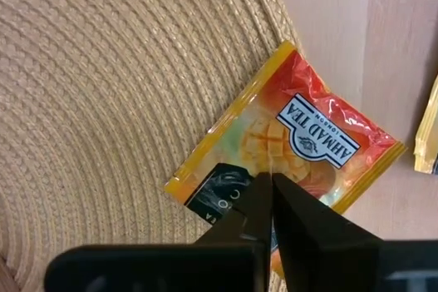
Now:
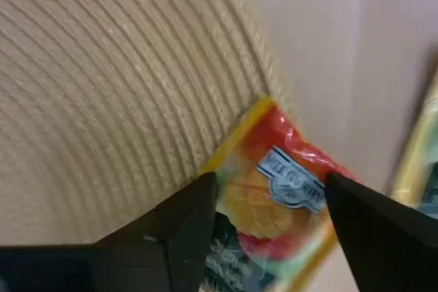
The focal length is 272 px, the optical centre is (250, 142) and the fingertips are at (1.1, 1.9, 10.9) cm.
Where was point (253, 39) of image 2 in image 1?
out of view
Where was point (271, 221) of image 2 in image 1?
[290, 171]
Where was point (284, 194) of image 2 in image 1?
[305, 146]
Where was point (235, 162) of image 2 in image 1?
[254, 112]
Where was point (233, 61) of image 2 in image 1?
[245, 20]
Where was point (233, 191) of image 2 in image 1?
[250, 143]
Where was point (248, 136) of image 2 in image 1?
[269, 85]
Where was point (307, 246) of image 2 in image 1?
[329, 194]
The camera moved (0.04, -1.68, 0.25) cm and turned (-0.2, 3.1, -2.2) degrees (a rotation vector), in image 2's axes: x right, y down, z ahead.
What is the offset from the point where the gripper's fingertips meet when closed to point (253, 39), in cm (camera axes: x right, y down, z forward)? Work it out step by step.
Match in image 1: out of view, so can't triangulate
Estimated depth ≈ 9.9 cm
Right of the camera = (x − centre x) × depth ÷ focal length = (253 − 250) × 9.9 ÷ 272 = 0.1 cm
Down from the camera = (y − centre y) × depth ÷ focal length = (39 − 142) × 9.9 ÷ 272 = -3.7 cm
Offset = (right, down, depth) − fingertips = (0.1, -3.7, 9.9) − (1.1, 1.9, 10.9) = (-1.0, -5.6, -1.0) cm
Between the fingers? no
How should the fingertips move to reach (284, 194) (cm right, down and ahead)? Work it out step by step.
Match in image 1: (305, 146)
Lens distortion: small
Without the rotation = (305, 146) rotated by (0.2, -3.1, 2.2) degrees = (290, 147)
Parallax in y = 147 − 194 = -47 px
Pixels from centre = 147 − 142 = 5 px
Depth = (focal length × move down − pixels from centre × move ahead) ÷ parallax = (272 × (-1.68) − 5 × 0.25) ÷ (-47) = (-456.96 − 1.25) ÷ (-47) = -458.21 ÷ (-47) = 9.7 cm
Right of the camera = (x − centre x) × depth ÷ focal length = (284 − 250) × 9.7 ÷ 272 = 1.2 cm
Down from the camera = (y − centre y) × depth ÷ focal length = (194 − 142) × 9.7 ÷ 272 = 1.9 cm
Offset = (right, down, depth) − fingertips = (1.2, 1.9, 9.7) − (1.1, 1.9, 10.9) = (0.1, 0.0, -1.2) cm
Between the fingers? yes
